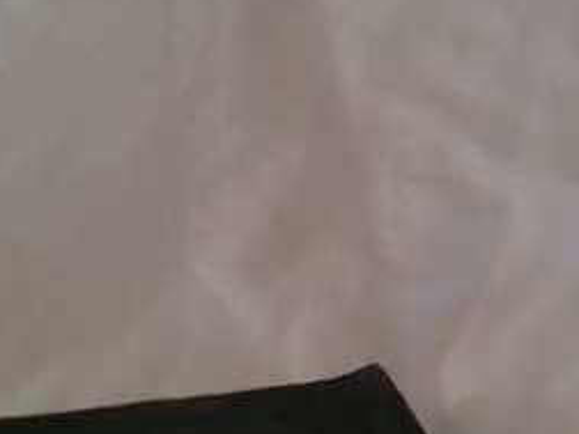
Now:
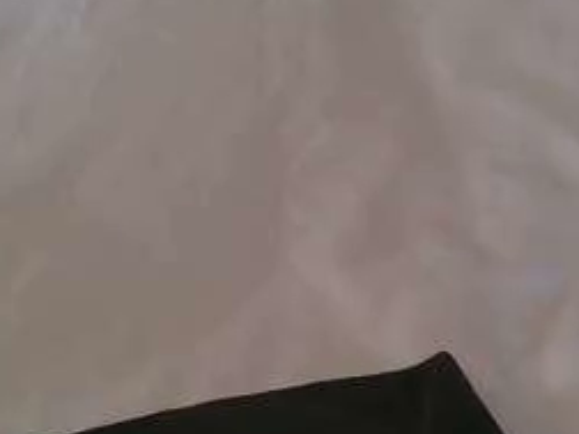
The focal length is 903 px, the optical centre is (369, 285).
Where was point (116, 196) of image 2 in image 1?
[13, 198]
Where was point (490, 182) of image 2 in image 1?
[398, 192]
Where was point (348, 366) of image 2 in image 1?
[248, 378]
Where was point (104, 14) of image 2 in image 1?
[8, 7]
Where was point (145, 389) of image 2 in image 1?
[37, 401]
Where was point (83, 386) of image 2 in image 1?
out of view
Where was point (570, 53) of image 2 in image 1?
[481, 64]
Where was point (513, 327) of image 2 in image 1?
[416, 340]
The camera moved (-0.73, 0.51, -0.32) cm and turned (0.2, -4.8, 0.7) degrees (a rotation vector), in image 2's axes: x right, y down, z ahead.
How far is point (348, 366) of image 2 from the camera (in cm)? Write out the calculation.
Same point in image 1: (248, 378)
Lens distortion: small
Without the rotation = (248, 378) rotated by (-0.2, 4.8, -0.7) degrees = (325, 381)
Disparity in x = 325 - 348 = -23 px
Pixels from centre = 325 - 369 = -44 px
Depth = (focal length * move right - pixels from centre * move ahead) / disparity = (903 * (-0.73) - (-44) * (-0.32)) / (-23) = (-659.19 - 14.08) / (-23) = -673.27 / (-23) = 29.3 cm
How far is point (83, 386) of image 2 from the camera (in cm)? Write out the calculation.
Same point in image 1: out of view, so can't triangulate
Depth by eye ≈ 29.8 cm
